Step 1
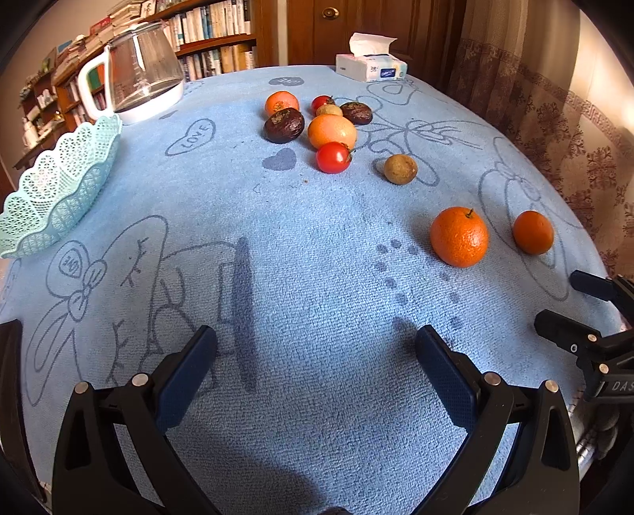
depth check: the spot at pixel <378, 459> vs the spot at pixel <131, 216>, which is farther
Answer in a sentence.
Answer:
Between the spot at pixel <378, 459> and the spot at pixel <131, 216>, the object deeper in the scene is the spot at pixel <131, 216>.
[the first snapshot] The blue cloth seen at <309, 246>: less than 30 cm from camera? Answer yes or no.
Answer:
Yes
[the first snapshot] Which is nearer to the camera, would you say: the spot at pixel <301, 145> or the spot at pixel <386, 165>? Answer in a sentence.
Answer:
Between the spot at pixel <301, 145> and the spot at pixel <386, 165>, the one closer to the camera is the spot at pixel <386, 165>.
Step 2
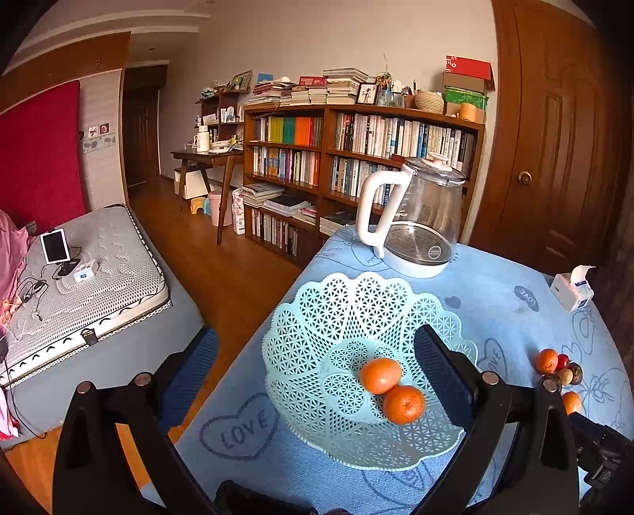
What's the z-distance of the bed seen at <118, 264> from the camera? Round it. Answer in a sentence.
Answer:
The bed seen at <118, 264> appears at a camera distance of 90 cm.
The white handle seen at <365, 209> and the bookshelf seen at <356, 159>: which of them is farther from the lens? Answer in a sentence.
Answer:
Between the white handle seen at <365, 209> and the bookshelf seen at <356, 159>, the more distant from the lens is the bookshelf.
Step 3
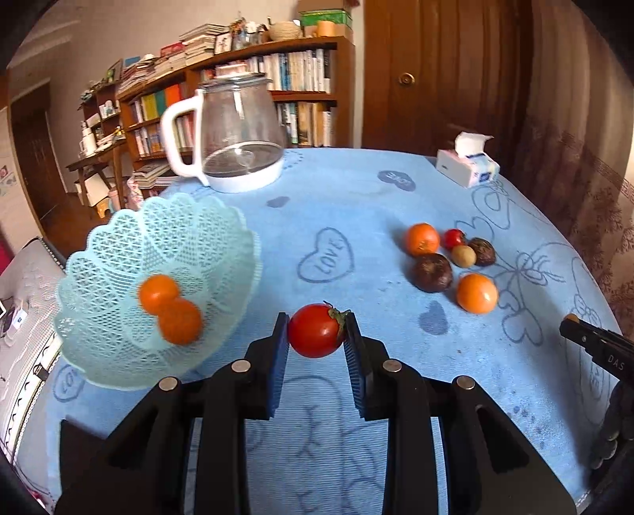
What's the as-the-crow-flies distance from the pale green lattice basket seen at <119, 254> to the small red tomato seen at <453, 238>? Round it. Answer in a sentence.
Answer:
Going straight from the pale green lattice basket seen at <119, 254> to the small red tomato seen at <453, 238> covers 39 cm.
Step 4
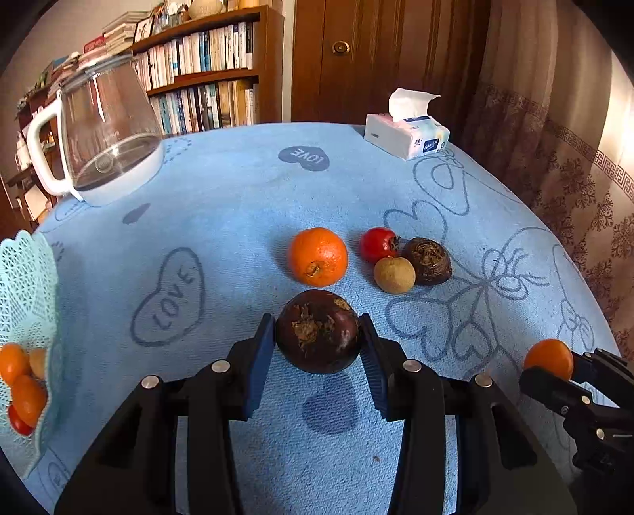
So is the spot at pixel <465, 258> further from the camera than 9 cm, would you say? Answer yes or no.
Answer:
Yes
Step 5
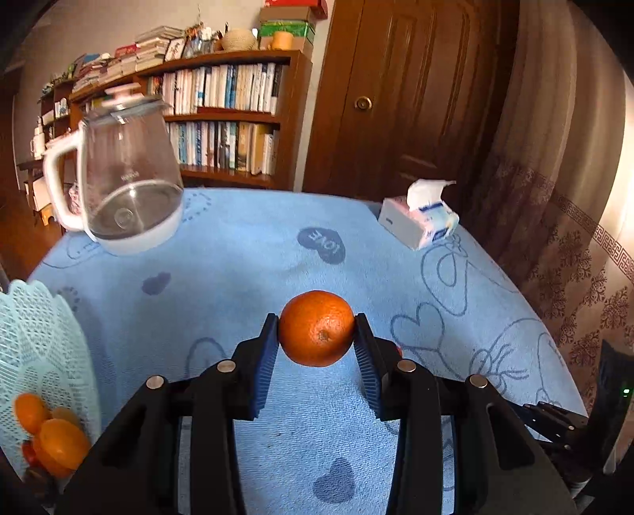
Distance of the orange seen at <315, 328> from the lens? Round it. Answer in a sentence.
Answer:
The orange seen at <315, 328> sits 10 cm from the camera.
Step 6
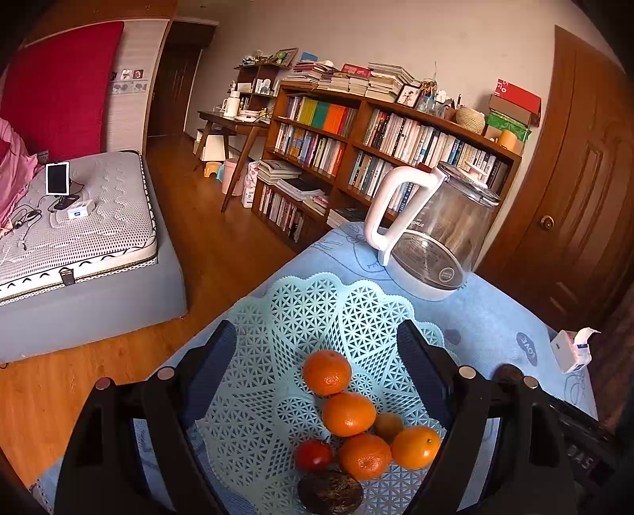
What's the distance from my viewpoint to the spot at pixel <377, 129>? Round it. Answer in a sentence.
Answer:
The range from the camera to the spot at pixel <377, 129> is 113 cm.
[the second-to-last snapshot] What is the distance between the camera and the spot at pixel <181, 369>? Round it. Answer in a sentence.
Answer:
The depth of the spot at pixel <181, 369> is 16 cm.
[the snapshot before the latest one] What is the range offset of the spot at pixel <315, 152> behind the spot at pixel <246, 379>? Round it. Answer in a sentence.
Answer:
The spot at pixel <315, 152> is more remote from the camera than the spot at pixel <246, 379> by 98 cm.
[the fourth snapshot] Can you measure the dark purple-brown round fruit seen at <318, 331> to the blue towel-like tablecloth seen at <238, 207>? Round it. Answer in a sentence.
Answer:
Measured point to point, the dark purple-brown round fruit seen at <318, 331> and the blue towel-like tablecloth seen at <238, 207> are 16 cm apart.
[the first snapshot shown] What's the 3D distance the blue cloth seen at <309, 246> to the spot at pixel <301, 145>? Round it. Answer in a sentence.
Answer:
A string stretched from the blue cloth seen at <309, 246> to the spot at pixel <301, 145> would measure 12 cm.
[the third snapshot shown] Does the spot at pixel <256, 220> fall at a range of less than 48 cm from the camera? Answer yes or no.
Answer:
Yes
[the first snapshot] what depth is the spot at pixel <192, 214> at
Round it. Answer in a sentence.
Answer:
The camera sees the spot at pixel <192, 214> at a depth of 16 cm.
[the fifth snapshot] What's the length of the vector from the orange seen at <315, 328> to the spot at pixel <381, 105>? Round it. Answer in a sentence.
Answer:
The 3D distance between the orange seen at <315, 328> and the spot at pixel <381, 105> comes to 107 cm.
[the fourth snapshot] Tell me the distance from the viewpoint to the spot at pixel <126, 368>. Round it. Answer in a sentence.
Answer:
The spot at pixel <126, 368> has a depth from the camera of 11 cm.
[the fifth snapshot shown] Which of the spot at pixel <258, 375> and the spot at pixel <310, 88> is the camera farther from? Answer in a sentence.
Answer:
Of the two, the spot at pixel <258, 375> and the spot at pixel <310, 88>, the farther is the spot at pixel <310, 88>.
